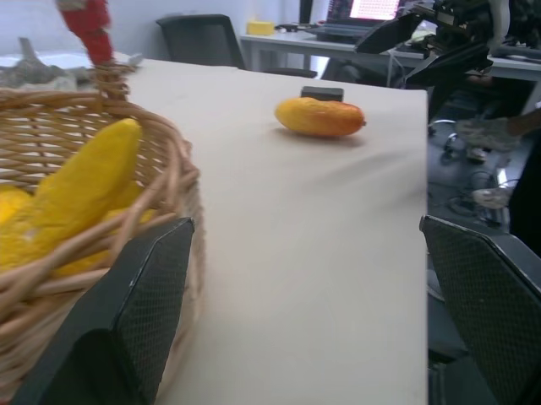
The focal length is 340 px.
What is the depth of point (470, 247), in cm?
7.8
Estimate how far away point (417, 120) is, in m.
0.515
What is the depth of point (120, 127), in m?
0.157
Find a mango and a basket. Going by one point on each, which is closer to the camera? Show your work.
Mango: at (307, 116), depth ~ 41.3 cm
Basket: at (46, 126), depth ~ 23.1 cm
Comparison: 23.1 < 41.3
Answer: basket
